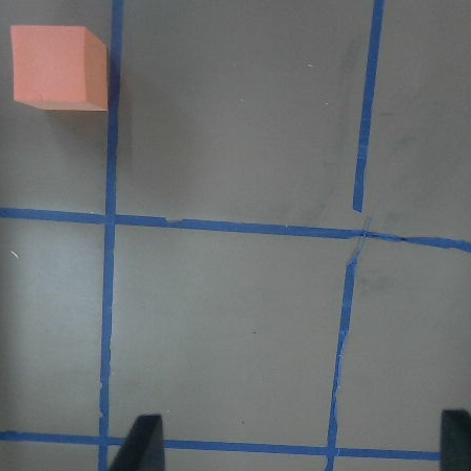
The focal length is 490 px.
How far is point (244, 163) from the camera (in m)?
0.476
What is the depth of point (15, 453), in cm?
51.8
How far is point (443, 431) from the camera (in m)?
0.145
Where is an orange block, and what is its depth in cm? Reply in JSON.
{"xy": [59, 67], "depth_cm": 40.1}
